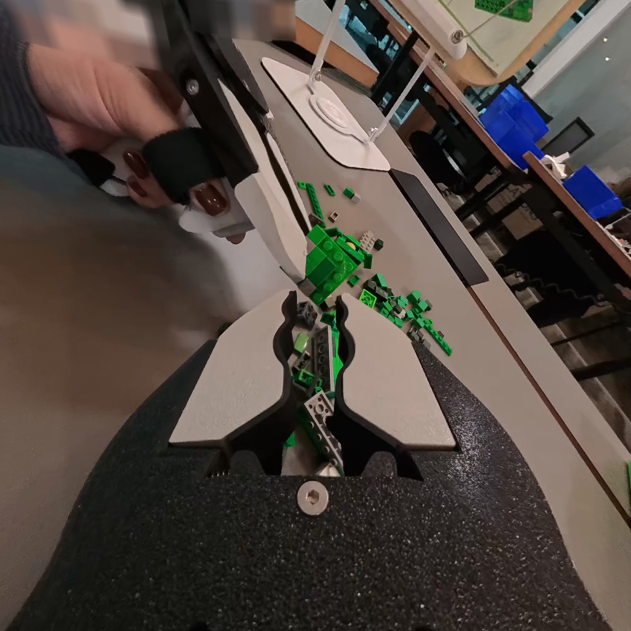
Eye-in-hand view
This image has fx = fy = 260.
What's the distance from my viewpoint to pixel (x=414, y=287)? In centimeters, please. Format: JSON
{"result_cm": 32}
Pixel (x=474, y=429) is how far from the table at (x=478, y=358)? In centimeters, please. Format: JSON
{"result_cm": 30}
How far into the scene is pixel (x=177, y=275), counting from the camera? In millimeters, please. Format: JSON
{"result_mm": 170}
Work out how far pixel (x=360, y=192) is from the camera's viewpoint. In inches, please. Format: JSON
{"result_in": 14}
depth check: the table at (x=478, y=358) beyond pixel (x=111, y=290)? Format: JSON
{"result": true}
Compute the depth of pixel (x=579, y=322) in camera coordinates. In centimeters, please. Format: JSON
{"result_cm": 305}
